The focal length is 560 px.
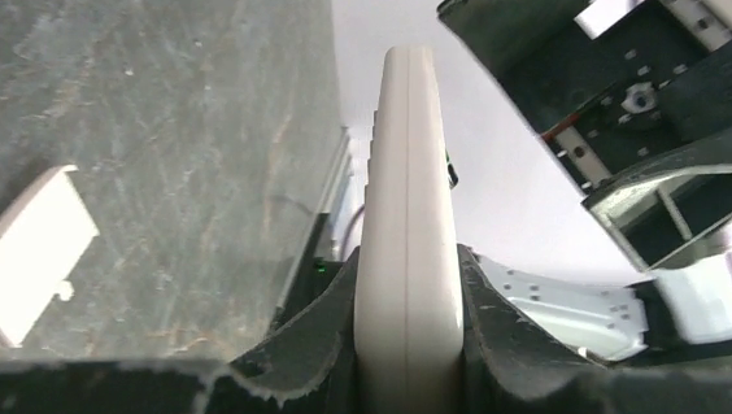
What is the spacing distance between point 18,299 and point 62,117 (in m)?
0.06

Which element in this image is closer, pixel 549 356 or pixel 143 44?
pixel 549 356

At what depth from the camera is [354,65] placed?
728mm

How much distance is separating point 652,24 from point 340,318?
0.787 feet

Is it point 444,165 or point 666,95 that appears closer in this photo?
point 444,165

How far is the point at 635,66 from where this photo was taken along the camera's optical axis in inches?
10.08

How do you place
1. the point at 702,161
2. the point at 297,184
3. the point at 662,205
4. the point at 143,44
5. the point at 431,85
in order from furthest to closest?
the point at 297,184 > the point at 143,44 > the point at 662,205 > the point at 702,161 > the point at 431,85

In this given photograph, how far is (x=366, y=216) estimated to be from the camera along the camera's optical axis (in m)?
0.10

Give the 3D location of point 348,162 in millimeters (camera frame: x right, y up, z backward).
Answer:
(-23, 63, -795)

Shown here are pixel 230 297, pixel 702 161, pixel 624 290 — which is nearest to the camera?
pixel 702 161

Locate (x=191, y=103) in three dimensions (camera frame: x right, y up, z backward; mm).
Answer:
(-88, 53, -293)

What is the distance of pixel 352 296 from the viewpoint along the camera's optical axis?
10.5cm

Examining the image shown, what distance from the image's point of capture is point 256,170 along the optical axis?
0.40 meters

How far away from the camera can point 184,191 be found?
0.29 metres

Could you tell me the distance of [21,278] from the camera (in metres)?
0.17

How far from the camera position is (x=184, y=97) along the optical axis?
0.29m

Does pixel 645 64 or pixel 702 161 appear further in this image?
pixel 645 64

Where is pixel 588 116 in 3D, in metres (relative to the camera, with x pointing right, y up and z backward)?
(0.107, 0.044, -0.260)

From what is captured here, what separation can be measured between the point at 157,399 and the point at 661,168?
18.3cm

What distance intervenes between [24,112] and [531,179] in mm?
699

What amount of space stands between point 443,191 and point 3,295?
0.444ft

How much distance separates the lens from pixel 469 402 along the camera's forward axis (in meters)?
0.08
